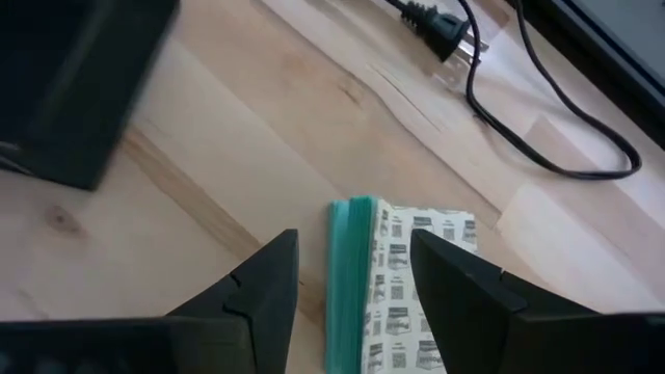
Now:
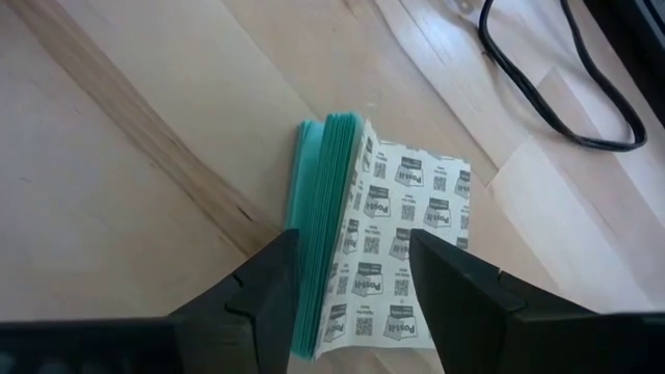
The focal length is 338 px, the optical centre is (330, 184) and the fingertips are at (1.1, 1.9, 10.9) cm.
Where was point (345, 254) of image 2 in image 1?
[376, 303]
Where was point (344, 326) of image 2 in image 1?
[382, 361]
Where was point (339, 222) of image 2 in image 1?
[367, 281]
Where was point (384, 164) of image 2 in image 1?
[400, 225]
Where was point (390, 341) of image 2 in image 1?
[422, 370]
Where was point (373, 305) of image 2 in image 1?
[405, 342]
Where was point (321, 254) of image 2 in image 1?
[356, 306]
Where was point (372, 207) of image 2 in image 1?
[394, 261]
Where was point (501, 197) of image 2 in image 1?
[507, 236]
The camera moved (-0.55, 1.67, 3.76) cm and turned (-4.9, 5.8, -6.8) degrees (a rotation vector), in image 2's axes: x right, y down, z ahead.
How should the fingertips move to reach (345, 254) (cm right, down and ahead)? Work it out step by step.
Same point in image 1: (376, 303)
Lens distortion: small
With the camera's turn undone = (376, 303) rotated by (4.9, -5.8, 6.8) degrees = (329, 273)
Shift in y = 273 - 254 = 19 px
Pixels from centre = 273 - 184 = 89 px
Depth = (focal length × move down - pixels from centre × move ahead) / shift = (338 × 1.67 - 89 × 3.76) / 19 = (564.46 - 334.64) / 19 = 229.82 / 19 = 12.1 cm
Right of the camera = (x - centre x) × depth / focal length = (345 - 330) × 12.1 / 338 = 0.5 cm
Down from the camera = (y - centre y) × depth / focal length = (254 - 184) × 12.1 / 338 = 2.5 cm
From the fingertips = (right, down, depth) - fingertips = (0.5, 2.5, 12.1) - (1.1, 1.9, 10.9) = (-0.6, 0.6, 1.2) cm
Between the fingers? maybe
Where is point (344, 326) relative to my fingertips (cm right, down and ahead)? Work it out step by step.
Same point in image 1: (382, 361)
Lens distortion: small
With the camera's turn undone = (382, 361) rotated by (4.9, -5.8, 6.8) degrees = (328, 327)
Shift in x = 328 - 344 = -16 px
Pixels from centre = 328 - 330 = -2 px
Depth = (focal length × move right - pixels from centre × move ahead) / shift = (338 × (-0.55) - (-2) × 3.76) / (-16) = (-185.9 - (-7.52)) / (-16) = -178.38 / (-16) = 11.1 cm
Right of the camera = (x - centre x) × depth / focal length = (344 - 330) × 11.1 / 338 = 0.5 cm
Down from the camera = (y - centre y) × depth / focal length = (326 - 184) × 11.1 / 338 = 4.7 cm
From the fingertips = (right, down, depth) - fingertips = (0.5, 4.7, 11.1) - (1.1, 1.9, 10.9) = (-0.6, 2.8, 0.2) cm
Between the fingers? no
